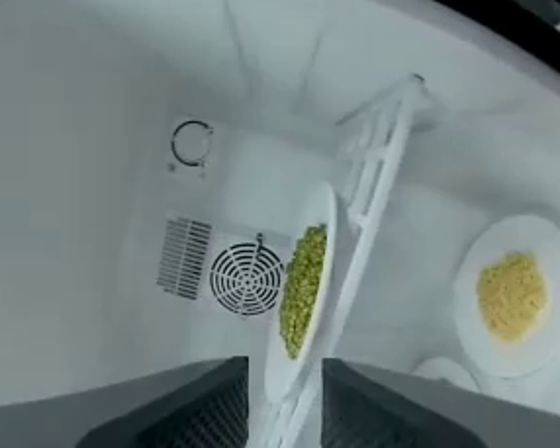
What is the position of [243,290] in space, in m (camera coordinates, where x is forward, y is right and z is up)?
(0.304, -0.038, -0.069)

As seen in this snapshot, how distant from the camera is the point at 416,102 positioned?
0.124m

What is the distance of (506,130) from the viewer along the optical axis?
13.6 centimetres

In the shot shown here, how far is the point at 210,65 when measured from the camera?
17.8 centimetres

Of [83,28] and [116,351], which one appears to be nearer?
[83,28]

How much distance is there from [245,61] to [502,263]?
296 mm

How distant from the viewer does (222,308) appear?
0.315 m

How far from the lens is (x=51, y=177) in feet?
0.519

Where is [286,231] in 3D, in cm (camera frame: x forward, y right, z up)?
(30.1, 0.7, -0.8)

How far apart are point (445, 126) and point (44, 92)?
234 millimetres

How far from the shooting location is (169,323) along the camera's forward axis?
32.0cm

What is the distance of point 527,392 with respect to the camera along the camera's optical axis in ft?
0.624

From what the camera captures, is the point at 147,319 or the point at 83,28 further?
the point at 147,319

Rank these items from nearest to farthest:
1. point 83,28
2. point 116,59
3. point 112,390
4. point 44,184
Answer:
point 112,390
point 83,28
point 44,184
point 116,59

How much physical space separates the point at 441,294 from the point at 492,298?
0.069 metres

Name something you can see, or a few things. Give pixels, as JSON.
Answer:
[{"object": "green plate", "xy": [304, 286]}]

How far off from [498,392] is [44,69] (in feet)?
1.370

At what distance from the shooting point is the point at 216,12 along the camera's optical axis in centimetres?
11.0
